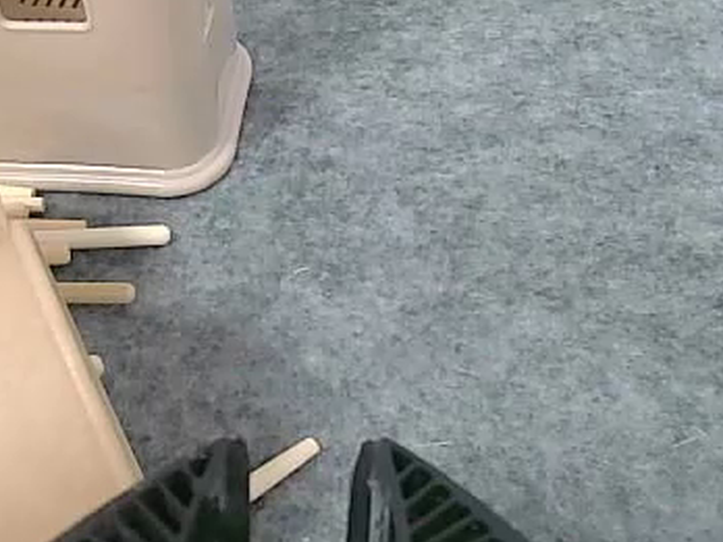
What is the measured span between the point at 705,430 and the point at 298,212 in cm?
11.9

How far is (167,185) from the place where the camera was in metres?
0.265

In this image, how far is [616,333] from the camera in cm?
23.5

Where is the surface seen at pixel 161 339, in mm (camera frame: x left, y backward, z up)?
(51, -236, -17)

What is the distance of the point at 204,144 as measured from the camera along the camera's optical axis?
0.268m

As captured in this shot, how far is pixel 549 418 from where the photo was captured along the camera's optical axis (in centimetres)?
22.0

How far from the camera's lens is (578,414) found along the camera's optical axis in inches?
8.68

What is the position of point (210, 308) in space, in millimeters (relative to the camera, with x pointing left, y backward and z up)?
(39, -242, -10)

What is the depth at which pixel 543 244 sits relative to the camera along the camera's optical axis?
0.838ft

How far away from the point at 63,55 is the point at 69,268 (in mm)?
57

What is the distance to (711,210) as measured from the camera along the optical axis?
0.861ft

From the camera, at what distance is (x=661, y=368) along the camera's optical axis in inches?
9.00

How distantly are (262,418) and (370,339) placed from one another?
0.113 ft

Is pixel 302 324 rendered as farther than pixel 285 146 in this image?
No

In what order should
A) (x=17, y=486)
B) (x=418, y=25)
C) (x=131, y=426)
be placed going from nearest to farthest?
1. (x=17, y=486)
2. (x=131, y=426)
3. (x=418, y=25)

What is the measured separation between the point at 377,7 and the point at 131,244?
0.131 metres

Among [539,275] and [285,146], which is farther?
[285,146]

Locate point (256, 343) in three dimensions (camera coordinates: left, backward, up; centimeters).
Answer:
(2.6, -23.4, -1.8)

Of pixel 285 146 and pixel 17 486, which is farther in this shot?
pixel 285 146

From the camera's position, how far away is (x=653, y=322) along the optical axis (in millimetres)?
238

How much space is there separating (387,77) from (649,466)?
150 mm

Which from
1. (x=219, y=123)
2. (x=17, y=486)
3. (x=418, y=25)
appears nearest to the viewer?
(x=17, y=486)

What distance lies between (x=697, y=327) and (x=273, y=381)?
106 mm
